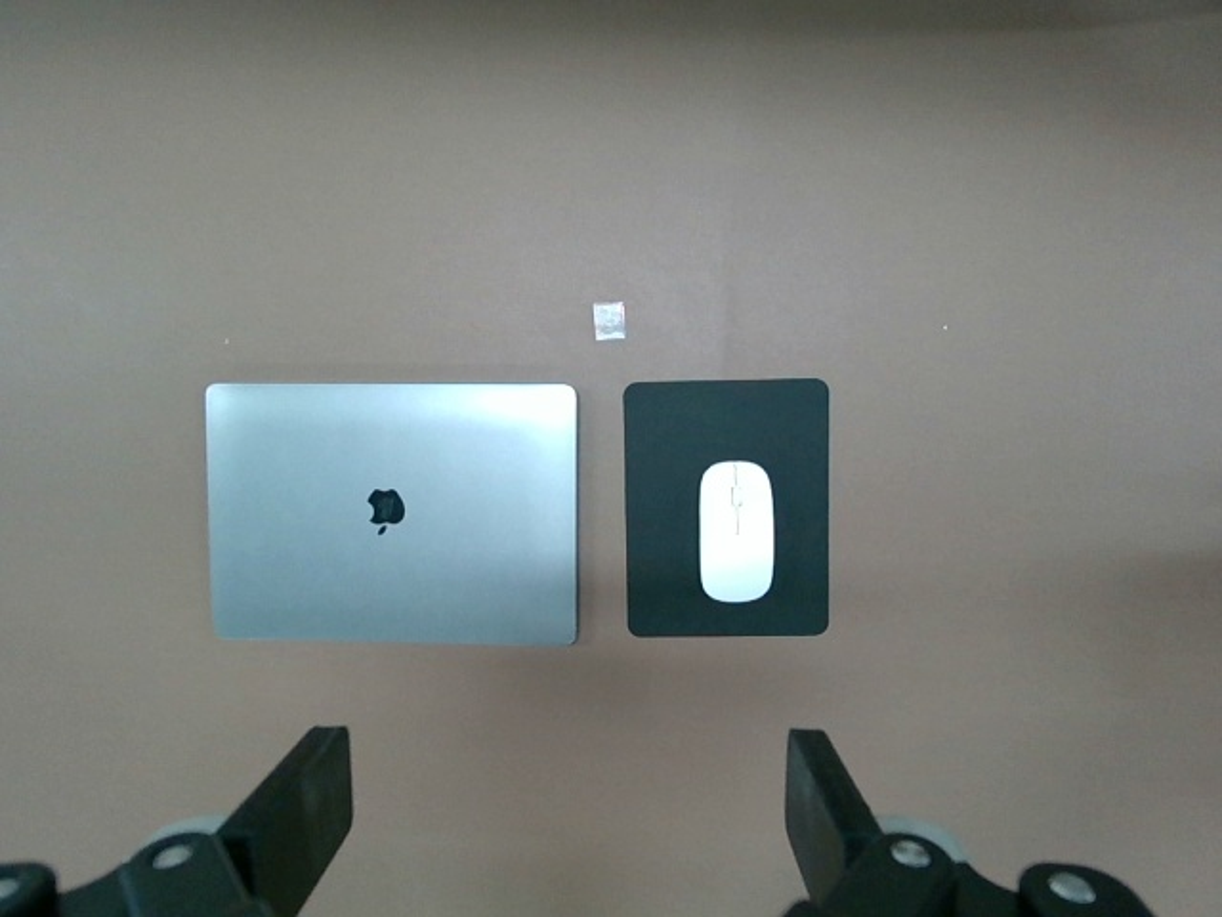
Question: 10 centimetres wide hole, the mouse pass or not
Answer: yep

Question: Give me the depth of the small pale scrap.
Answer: Depth: 58.8 centimetres.

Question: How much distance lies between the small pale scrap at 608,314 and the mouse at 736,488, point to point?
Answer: Around 17.2 centimetres, point to point.

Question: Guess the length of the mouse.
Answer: About 11.5 centimetres, I think.

